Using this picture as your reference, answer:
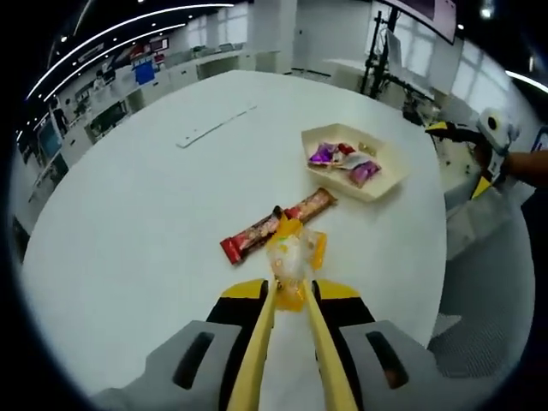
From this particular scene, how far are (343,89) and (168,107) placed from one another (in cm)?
79.2

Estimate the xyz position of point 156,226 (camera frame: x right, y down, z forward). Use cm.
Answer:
(-20.9, 3.7, 23.1)

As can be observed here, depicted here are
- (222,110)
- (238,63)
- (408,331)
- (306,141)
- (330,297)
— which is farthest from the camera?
(238,63)

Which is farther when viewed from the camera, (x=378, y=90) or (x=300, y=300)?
(x=378, y=90)

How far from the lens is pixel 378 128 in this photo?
46.8 cm

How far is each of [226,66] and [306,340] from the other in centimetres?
341.6

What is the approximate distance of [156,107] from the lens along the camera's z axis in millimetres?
570

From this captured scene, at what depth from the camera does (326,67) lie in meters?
3.553

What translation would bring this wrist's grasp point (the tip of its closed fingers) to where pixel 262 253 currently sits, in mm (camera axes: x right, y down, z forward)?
(-29, 13, 98)

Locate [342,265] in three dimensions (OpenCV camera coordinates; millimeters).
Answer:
(71, 80, 216)

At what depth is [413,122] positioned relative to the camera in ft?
1.827

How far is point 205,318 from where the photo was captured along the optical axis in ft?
0.536

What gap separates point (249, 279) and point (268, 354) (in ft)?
0.313

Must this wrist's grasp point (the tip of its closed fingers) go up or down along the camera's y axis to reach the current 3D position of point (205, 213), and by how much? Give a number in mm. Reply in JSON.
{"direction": "up", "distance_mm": 34}

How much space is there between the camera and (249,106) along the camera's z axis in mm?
499

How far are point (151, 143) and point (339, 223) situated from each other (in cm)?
50.6

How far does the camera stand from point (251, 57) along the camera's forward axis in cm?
232.0

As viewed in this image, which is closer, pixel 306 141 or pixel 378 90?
pixel 306 141

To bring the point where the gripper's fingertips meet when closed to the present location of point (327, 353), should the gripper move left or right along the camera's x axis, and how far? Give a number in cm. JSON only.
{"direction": "right", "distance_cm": 1.6}

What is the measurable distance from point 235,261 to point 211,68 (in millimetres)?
3579

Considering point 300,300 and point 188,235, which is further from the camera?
point 188,235

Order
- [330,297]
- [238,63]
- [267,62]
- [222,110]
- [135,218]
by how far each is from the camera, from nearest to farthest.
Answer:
1. [330,297]
2. [135,218]
3. [222,110]
4. [238,63]
5. [267,62]

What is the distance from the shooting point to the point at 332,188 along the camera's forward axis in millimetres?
289

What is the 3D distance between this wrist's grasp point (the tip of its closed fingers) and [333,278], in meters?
0.109

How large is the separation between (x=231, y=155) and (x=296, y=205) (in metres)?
0.181

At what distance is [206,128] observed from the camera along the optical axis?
0.408 m

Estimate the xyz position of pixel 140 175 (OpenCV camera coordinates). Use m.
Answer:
(-0.323, -0.060, 0.299)
